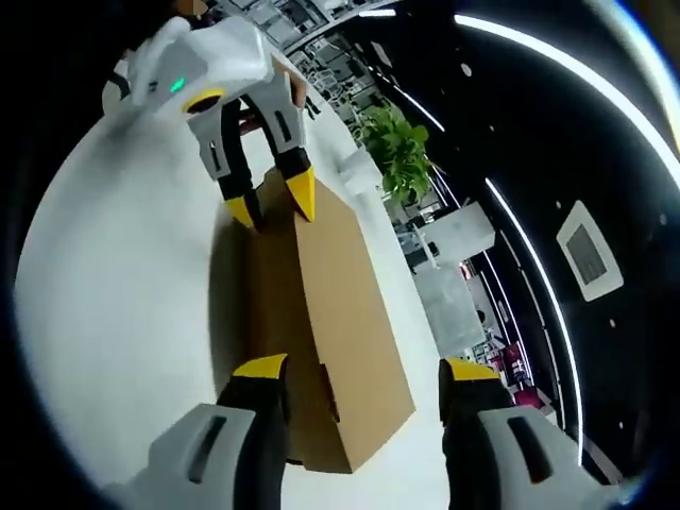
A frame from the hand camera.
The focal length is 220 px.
The range from the camera to the spot at pixel (322, 309) is 15.8 cm.
The range from the camera to the spot at pixel (438, 253) is 485.6 cm.
The range from the camera to the spot at pixel (490, 237) is 455.6 cm.
The range from the camera to the spot at pixel (213, 295) is 17.3 cm.
The range from the camera to the spot at pixel (326, 449) is 10.2 cm.
The range from the camera to the spot at pixel (200, 153) is 14.2 cm.
From the lens, the spot at pixel (260, 313) is about 17.2 cm away.
